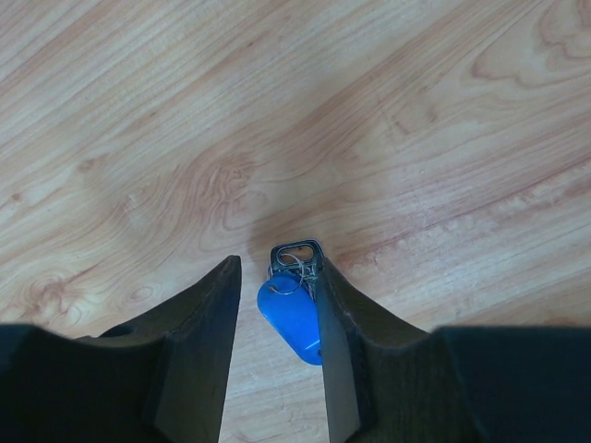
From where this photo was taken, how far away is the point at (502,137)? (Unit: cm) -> Around 13.5 cm.
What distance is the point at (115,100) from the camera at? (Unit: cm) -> Around 15.7 cm.
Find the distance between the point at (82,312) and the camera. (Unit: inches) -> Around 7.3 in.
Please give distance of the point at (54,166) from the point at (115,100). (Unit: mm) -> Around 46 mm.
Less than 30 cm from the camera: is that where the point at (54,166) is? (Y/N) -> Y.
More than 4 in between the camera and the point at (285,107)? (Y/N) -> Y.
